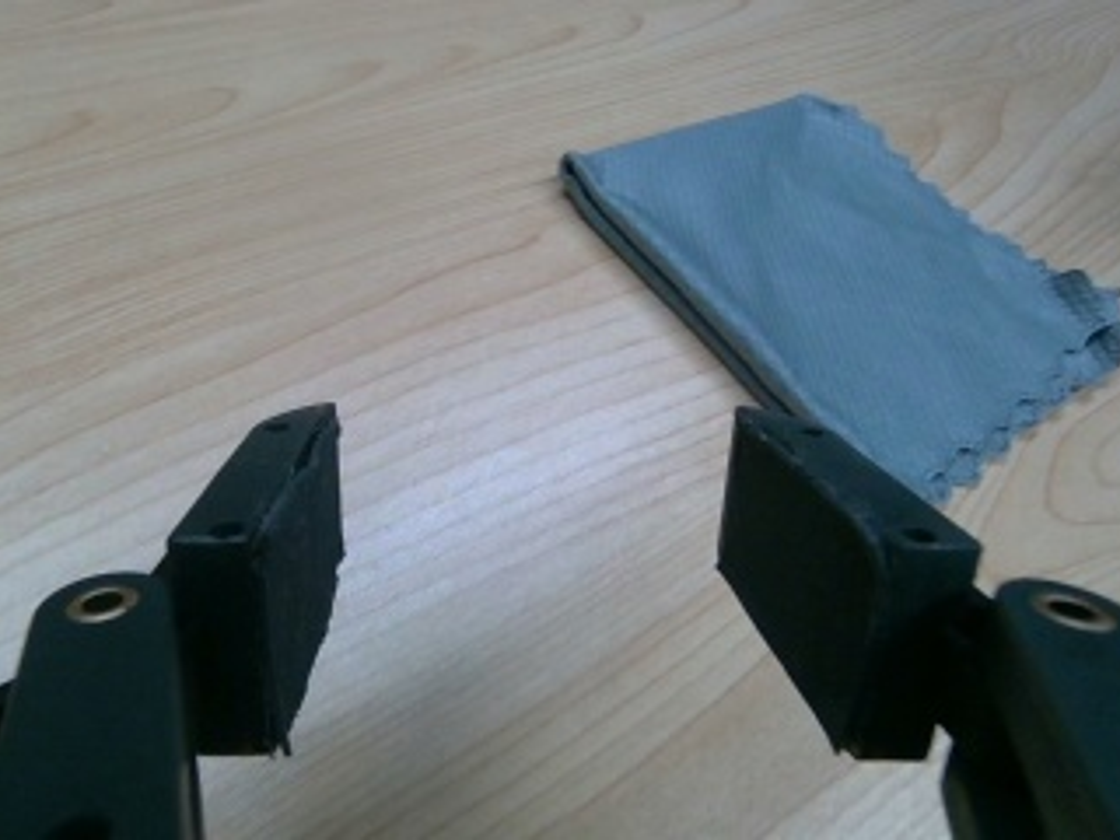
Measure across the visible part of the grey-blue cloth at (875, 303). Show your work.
Physical size ≈ 13.1 cm
Endpoints: (641, 141), (1041, 418)
Size in the image = √((1041 − 641)² + (418 − 141)²) = 487 px
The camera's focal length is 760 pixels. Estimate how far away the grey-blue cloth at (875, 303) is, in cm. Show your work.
Distance from the camera = focal length × physical size ÷ size in the image = 760 × 13.1 ÷ 487 = 20.4 cm
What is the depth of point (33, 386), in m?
0.157
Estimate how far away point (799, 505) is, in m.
0.081
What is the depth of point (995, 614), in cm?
6.4
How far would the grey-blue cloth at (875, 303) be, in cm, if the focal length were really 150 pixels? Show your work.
Distance from the camera = focal length × physical size ÷ size in the image = 150 × 13.1 ÷ 487 = 4.0 cm
